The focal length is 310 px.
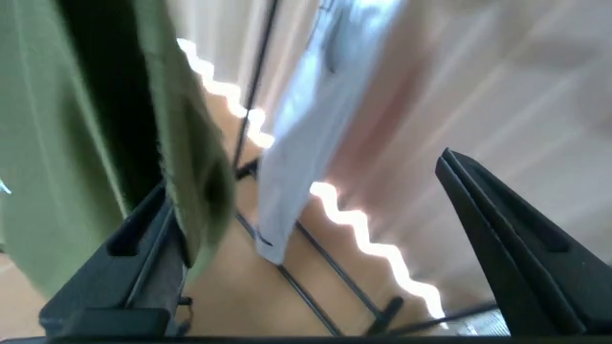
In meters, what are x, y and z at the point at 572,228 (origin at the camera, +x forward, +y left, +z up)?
(0.741, -0.647, -0.138)

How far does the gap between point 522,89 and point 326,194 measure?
70.7cm

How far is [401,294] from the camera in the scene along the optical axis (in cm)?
105.9

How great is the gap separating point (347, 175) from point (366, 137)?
0.711ft

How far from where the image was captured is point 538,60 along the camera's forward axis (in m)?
0.57

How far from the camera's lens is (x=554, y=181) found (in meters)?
0.70

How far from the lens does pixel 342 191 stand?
1.21m

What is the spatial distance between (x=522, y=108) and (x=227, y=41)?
2.949 ft

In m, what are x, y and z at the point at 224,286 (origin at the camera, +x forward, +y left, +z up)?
(0.930, 0.240, -0.343)

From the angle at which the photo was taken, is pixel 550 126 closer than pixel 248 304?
Yes

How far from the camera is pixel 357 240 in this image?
1119 millimetres

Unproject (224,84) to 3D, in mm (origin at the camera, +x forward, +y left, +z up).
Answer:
(1259, 324, 354)

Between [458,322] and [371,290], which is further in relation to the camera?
[371,290]

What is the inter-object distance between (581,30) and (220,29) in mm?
956

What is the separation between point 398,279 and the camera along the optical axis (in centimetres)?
108.5

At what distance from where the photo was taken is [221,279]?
0.94 m

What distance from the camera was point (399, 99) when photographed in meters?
0.80

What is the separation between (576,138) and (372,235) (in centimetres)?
67.5

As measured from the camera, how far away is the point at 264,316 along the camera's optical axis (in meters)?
0.92

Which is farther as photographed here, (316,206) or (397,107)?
(316,206)

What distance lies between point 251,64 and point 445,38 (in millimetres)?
640
